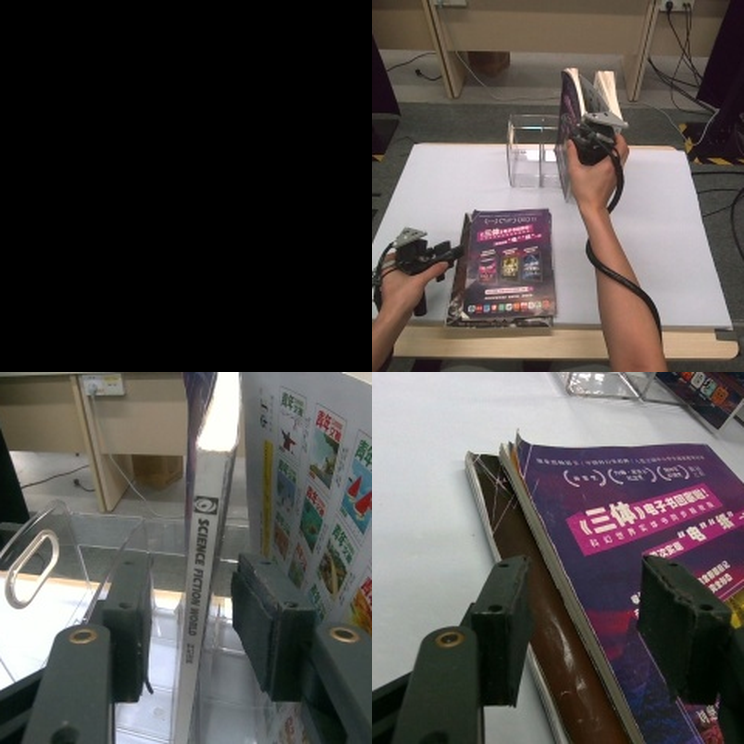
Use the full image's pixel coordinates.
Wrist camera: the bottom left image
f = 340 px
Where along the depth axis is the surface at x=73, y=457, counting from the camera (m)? 2.299 m.
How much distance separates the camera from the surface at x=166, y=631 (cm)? 36.6 cm.
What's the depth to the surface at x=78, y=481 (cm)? 203.7 cm.
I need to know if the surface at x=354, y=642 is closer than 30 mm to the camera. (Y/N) N.
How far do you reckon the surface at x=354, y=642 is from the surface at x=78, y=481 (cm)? 214.7 cm.
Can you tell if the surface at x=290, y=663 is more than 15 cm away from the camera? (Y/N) N.
